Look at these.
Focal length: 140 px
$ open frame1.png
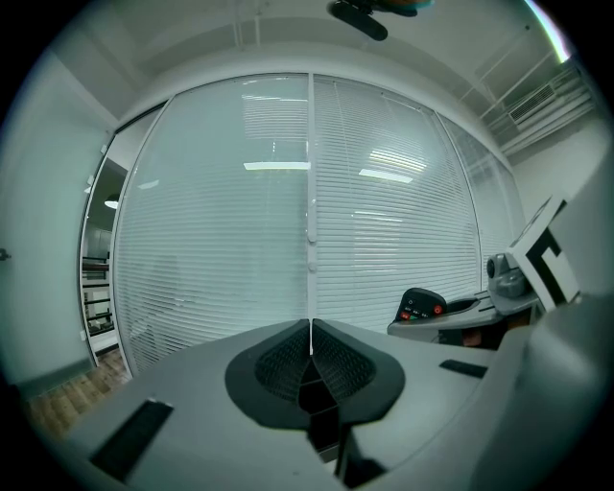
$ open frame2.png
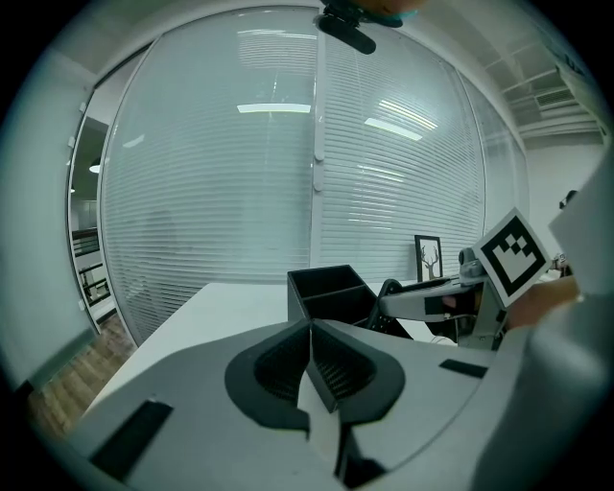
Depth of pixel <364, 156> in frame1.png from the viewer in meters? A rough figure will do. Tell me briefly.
Roughly 0.60 meters from the viewpoint.
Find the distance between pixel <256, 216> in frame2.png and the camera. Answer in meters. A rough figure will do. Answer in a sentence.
Its depth is about 0.45 meters.
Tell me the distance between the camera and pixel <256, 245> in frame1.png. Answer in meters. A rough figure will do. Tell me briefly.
0.51 meters.
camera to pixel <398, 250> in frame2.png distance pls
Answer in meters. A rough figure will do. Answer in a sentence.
It's 0.54 meters away.
